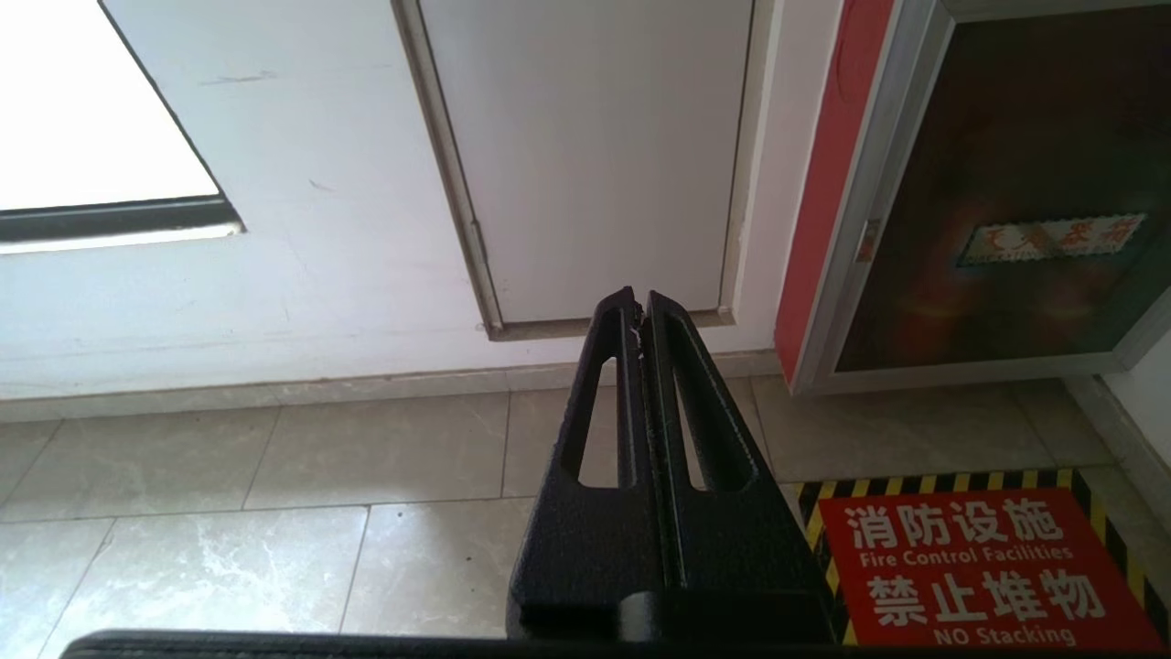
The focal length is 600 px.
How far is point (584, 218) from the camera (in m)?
1.196
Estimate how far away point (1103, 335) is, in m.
1.176
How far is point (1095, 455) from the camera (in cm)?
128.1
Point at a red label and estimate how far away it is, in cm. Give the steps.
Position in the image: (973, 568)
Edge pixels: (837, 569), (1117, 569)
Span in pixels = 1117 - 837 = 280 px
Actual span ≈ 51.7 cm
Depth = focal length × actual span / span in pixels = 600 × 51.7 / 280 = 110.8 cm
